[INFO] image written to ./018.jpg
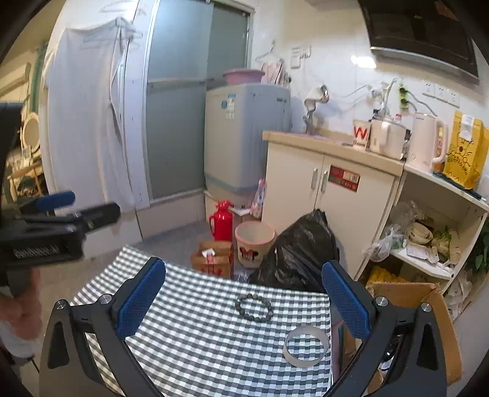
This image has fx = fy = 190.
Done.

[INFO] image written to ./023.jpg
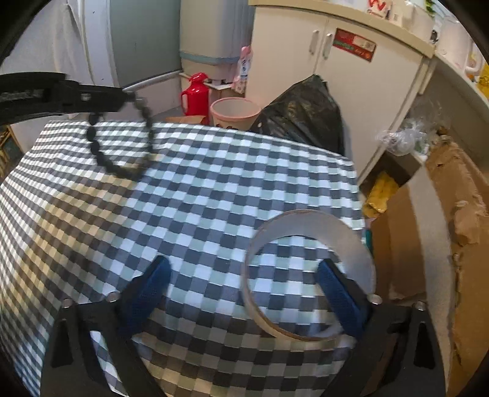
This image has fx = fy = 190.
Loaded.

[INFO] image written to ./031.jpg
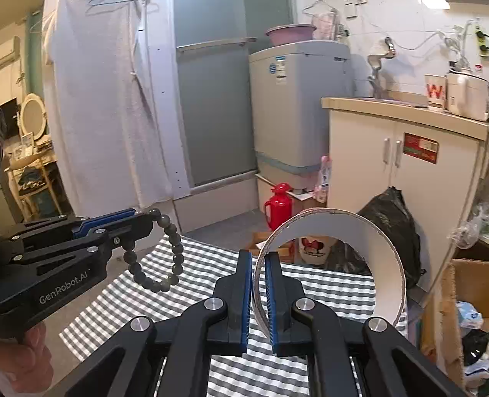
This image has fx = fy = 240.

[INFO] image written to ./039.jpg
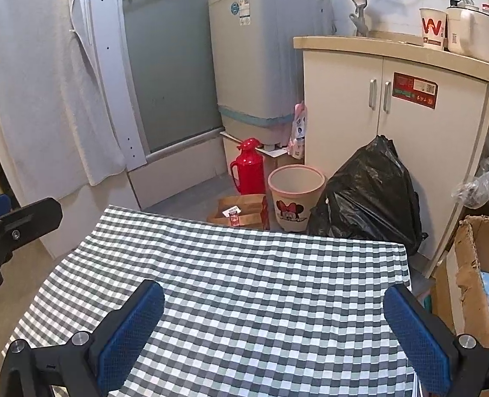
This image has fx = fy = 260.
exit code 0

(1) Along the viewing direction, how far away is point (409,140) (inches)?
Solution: 27.6 in
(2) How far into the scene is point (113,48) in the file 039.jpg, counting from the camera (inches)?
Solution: 39.4 in
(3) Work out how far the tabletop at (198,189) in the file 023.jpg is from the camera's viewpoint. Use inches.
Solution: 6.2 in
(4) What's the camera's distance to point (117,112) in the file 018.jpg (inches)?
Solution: 33.6 in
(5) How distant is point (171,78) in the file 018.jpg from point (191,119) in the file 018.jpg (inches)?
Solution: 14.4 in
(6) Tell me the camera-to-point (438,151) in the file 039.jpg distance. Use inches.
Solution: 24.5 in
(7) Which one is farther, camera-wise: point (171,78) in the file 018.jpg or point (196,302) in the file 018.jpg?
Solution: point (171,78) in the file 018.jpg
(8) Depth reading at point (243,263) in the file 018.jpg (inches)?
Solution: 44.7 in
